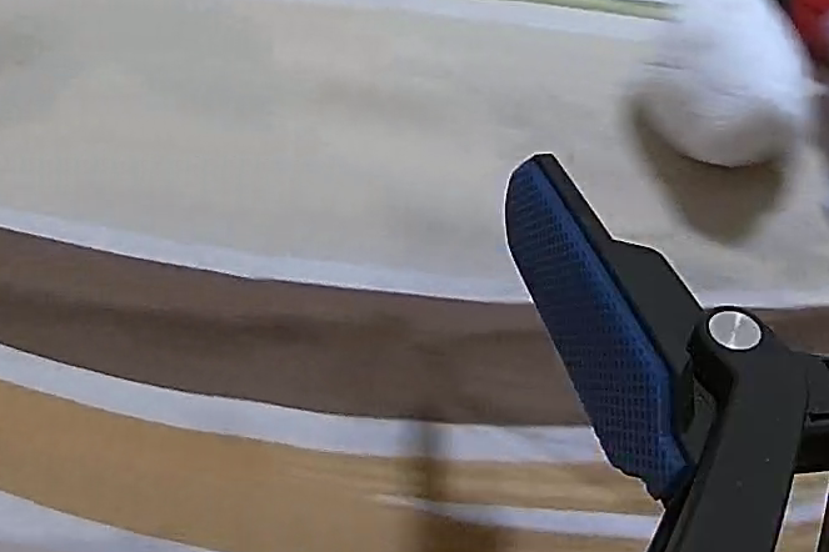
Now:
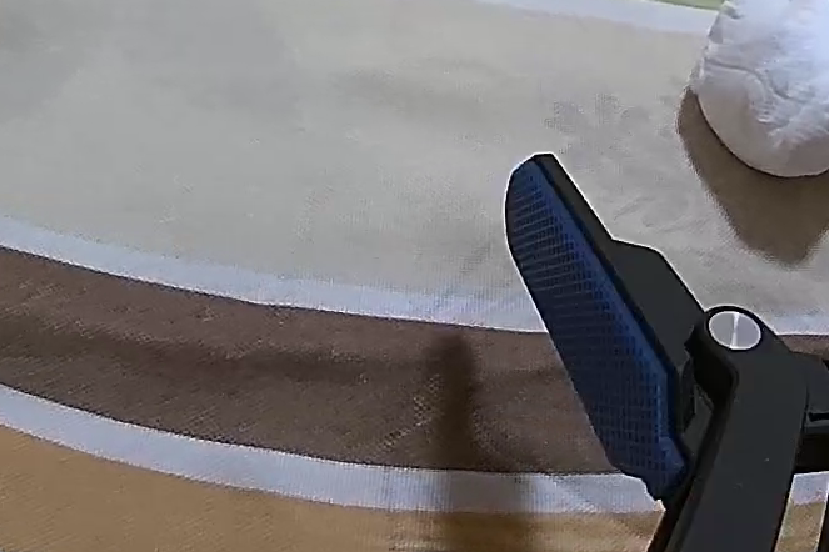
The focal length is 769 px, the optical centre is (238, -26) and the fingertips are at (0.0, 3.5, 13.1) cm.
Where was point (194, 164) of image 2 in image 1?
[186, 159]
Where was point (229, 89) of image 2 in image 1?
[219, 95]
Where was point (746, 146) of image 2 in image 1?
[686, 138]
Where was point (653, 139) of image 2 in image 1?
[597, 133]
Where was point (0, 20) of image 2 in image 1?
[15, 38]
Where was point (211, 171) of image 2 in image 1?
[202, 165]
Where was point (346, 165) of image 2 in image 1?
[321, 159]
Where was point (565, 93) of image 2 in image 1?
[518, 94]
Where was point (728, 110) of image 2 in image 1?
[669, 106]
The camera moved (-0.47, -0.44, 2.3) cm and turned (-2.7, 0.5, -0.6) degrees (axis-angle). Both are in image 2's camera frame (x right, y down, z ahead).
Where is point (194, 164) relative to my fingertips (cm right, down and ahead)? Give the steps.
In image 1: (186, 159)
Lens distortion: small
Without the rotation = (186, 159) rotated by (2.7, -0.5, 0.6) degrees = (178, 121)
Disparity in y = 121 - 164 = -43 px
Pixels from centre = 121 - (-26) = 147 px
Depth = (focal length * move down - pixels from centre * move ahead) / disparity = (769 * (-0.44) - 147 * 2.3) / (-43) = (-338.36 - 338.1) / (-43) = -676.46 / (-43) = 15.7 cm
Right of the camera = (x - centre x) * depth / focal length = (194 - 238) * 15.7 / 769 = -0.9 cm
Down from the camera = (y - centre y) * depth / focal length = (164 - (-26)) * 15.7 / 769 = 3.9 cm
From the fingertips = (right, down, depth) - fingertips = (-0.9, 3.9, 15.7) - (0.0, 3.5, 13.1) = (-0.9, 0.4, 2.6) cm
Between the fingers? no
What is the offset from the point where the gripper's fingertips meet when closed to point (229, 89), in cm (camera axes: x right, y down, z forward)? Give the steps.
In image 1: (219, 95)
Lens distortion: small
Without the rotation = (219, 95) rotated by (2.7, -0.5, 0.6) degrees = (211, 58)
Disparity in y = 58 - 89 = -31 px
Pixels from centre = 58 - (-26) = 84 px
Depth = (focal length * move down - pixels from centre * move ahead) / disparity = (769 * (-0.44) - 84 * 2.3) / (-31) = (-338.36 - 193.2) / (-31) = -531.56 / (-31) = 17.1 cm
Right of the camera = (x - centre x) * depth / focal length = (229 - 238) * 17.1 / 769 = -0.2 cm
Down from the camera = (y - centre y) * depth / focal length = (89 - (-26)) * 17.1 / 769 = 2.6 cm
From the fingertips = (right, down, depth) - fingertips = (-0.2, 2.6, 17.1) - (0.0, 3.5, 13.1) = (-0.2, -0.9, 4.0) cm
Between the fingers? no
